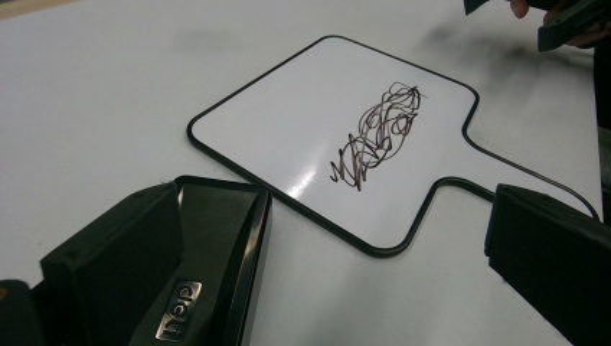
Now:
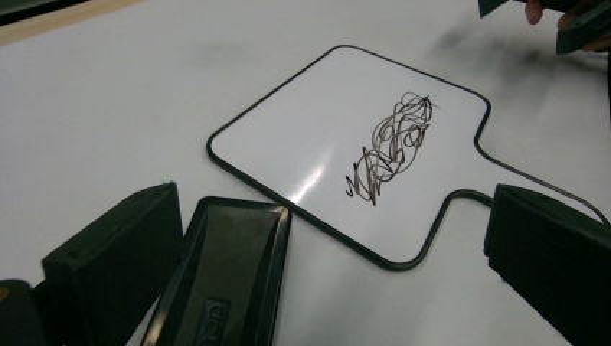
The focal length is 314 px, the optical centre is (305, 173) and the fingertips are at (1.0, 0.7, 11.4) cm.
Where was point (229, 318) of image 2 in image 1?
[199, 300]
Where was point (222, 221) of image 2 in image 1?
[197, 200]
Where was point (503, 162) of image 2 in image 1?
[491, 151]
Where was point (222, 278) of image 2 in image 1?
[194, 259]
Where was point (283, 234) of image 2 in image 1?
[261, 215]
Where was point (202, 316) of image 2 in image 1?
[170, 297]
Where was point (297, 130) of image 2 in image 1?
[283, 117]
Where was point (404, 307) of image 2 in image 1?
[388, 294]
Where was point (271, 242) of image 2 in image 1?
[249, 223]
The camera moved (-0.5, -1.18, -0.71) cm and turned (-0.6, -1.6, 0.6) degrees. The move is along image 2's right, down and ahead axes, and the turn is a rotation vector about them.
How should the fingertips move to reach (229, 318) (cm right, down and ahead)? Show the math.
In image 1: (199, 300)
Lens distortion: small
With the camera's turn undone = (199, 300) rotated by (0.6, 1.6, -0.6) degrees = (210, 296)
Parallax in y = 296 - 318 = -22 px
Pixels from centre = 296 - 173 = 123 px
Depth = (focal length × move down - pixels from centre × move ahead) / parallax = (314 × (-1.18) - 123 × (-0.71)) / (-22) = (-370.52 - (-87.33)) / (-22) = -283.19 / (-22) = 12.9 cm
Right of the camera = (x - centre x) × depth / focal length = (229 - 305) × 12.9 / 314 = -3.1 cm
Down from the camera = (y - centre y) × depth / focal length = (318 - 173) × 12.9 / 314 = 6.0 cm
Offset = (right, down, depth) - fingertips = (-3.1, 6.0, 12.9) - (1.0, 0.7, 11.4) = (-4.1, 5.3, 1.5) cm
Would closing now pinch that exact spot? no
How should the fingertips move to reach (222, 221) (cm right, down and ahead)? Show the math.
In image 1: (197, 200)
Lens distortion: small
With the camera's turn undone = (197, 200) rotated by (0.6, 1.6, -0.6) degrees = (207, 198)
Parallax in y = 198 - 221 = -23 px
Pixels from centre = 198 - 173 = 25 px
Depth = (focal length × move down - pixels from centre × move ahead) / parallax = (314 × (-1.18) - 25 × (-0.71)) / (-23) = (-370.52 - (-17.75)) / (-23) = -352.77 / (-23) = 15.3 cm
Right of the camera = (x - centre x) × depth / focal length = (222 - 305) × 15.3 / 314 = -4.0 cm
Down from the camera = (y - centre y) × depth / focal length = (221 - 173) × 15.3 / 314 = 2.3 cm
Offset = (right, down, depth) - fingertips = (-4.0, 2.3, 15.3) - (1.0, 0.7, 11.4) = (-5.0, 1.6, 3.9) cm
Would closing now pinch that exact spot? no
